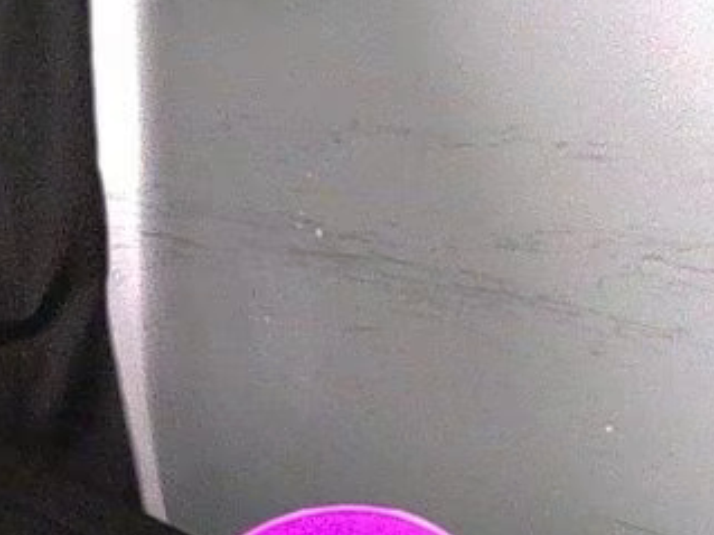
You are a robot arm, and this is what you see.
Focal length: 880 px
Operator: distance camera the surface at x=238, y=36
Use a full sentence.
Robot: From where the picture was taken, the surface at x=238, y=36 is about 92.7 cm away.
Operator: What's the front-to-back distance from the surface at x=618, y=444 to the surface at x=249, y=43, relative to the camera? Use a full sentence.
Robot: The surface at x=249, y=43 sits deeper in the scene than the surface at x=618, y=444, by 14.4 cm.
Operator: how far apart the surface at x=292, y=68 and the surface at x=688, y=213
Use a full sentence.
Robot: From the surface at x=292, y=68 to the surface at x=688, y=213 it is 40.6 cm.
Operator: I need the depth offset of the surface at x=10, y=341 relative to the surface at x=688, y=213, please. Use a full sentence.
Robot: How much farther the surface at x=10, y=341 is than the surface at x=688, y=213 from the camera: 23.5 cm.
Operator: Is the surface at x=292, y=68 less than 40 cm out from the lens? Write 1 for yes and 0 for no.
Robot: 0
Operator: How far are the surface at x=12, y=144 and the surface at x=238, y=36 from each other? Use a full sentence.
Robot: Measured in 3D, the distance from the surface at x=12, y=144 to the surface at x=238, y=36 is 26.0 cm.
